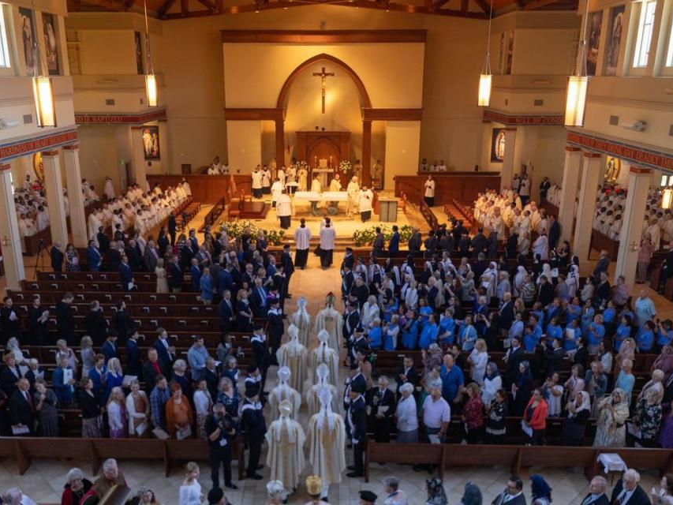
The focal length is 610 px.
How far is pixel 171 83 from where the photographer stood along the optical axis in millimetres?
27833

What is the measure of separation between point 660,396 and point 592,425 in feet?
3.72

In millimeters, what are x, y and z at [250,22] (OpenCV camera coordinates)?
(-3888, -10392, 27440)

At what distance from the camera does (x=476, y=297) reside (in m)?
12.1

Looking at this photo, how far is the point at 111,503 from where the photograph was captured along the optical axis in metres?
4.55

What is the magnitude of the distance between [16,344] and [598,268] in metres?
12.0

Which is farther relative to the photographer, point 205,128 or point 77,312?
point 205,128

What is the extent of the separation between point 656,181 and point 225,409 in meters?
23.7

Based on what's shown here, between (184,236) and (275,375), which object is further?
(184,236)

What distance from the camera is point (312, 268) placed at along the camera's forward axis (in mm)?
18225

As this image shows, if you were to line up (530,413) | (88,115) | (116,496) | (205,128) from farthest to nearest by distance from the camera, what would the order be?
(205,128), (88,115), (530,413), (116,496)

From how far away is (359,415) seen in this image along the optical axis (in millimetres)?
8420

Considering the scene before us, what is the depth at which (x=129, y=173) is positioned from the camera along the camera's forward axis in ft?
86.2

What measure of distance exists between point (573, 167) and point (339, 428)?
12845mm

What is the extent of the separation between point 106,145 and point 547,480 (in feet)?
75.8

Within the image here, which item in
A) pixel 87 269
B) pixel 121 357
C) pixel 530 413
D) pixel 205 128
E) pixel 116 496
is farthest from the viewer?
pixel 205 128

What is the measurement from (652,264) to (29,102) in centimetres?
1738

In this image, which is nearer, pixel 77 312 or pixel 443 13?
pixel 77 312

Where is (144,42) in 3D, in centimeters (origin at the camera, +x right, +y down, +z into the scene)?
(-792, -869, 2501)

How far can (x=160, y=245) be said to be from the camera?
53.2 ft

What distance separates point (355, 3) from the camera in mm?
26110

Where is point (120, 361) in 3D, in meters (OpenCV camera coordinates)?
(-3.76, 1.90, 10.53)

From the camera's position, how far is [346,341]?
12.5m
